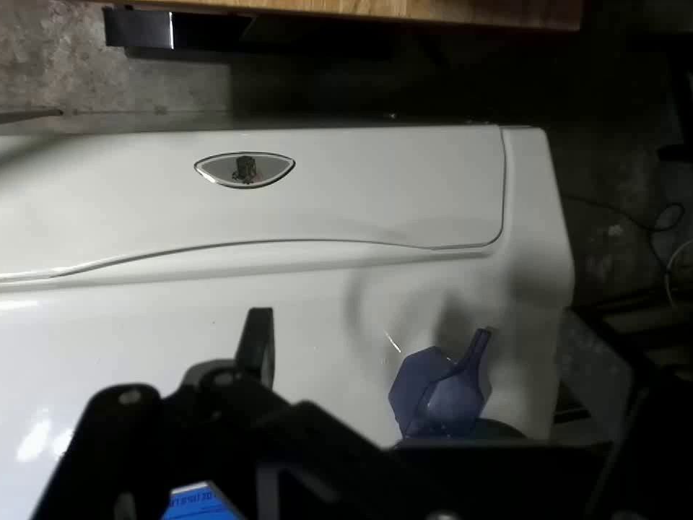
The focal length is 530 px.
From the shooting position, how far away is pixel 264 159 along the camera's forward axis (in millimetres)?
491

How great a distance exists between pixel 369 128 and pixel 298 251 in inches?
5.43

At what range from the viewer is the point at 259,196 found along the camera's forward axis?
0.489 meters

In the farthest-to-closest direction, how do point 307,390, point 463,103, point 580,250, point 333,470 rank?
1. point 580,250
2. point 463,103
3. point 307,390
4. point 333,470

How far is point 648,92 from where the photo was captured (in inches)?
61.48

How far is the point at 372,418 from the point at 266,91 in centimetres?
94.8

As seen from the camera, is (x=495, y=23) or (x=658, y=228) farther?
(x=658, y=228)

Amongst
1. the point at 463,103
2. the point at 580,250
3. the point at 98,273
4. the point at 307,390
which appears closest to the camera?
the point at 98,273

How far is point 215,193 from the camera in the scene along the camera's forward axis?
0.481m

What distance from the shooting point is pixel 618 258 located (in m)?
1.688

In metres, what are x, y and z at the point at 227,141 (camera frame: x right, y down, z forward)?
(-0.111, -0.109, 0.485)

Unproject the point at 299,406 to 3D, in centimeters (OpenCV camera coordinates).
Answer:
(-0.9, 2.8, 10.0)

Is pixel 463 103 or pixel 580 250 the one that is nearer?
pixel 463 103

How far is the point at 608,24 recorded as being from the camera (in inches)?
58.04

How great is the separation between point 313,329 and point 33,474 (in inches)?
11.65

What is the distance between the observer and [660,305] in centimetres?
177.6

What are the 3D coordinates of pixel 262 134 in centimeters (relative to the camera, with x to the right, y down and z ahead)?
(-7.9, -11.7, 49.2)

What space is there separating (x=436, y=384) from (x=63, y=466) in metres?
0.450

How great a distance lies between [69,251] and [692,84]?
1.740 metres

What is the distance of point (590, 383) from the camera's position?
5.69 inches

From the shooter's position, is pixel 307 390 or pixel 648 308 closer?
pixel 307 390

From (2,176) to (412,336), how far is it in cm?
40.8

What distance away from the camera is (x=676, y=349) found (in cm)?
177.4
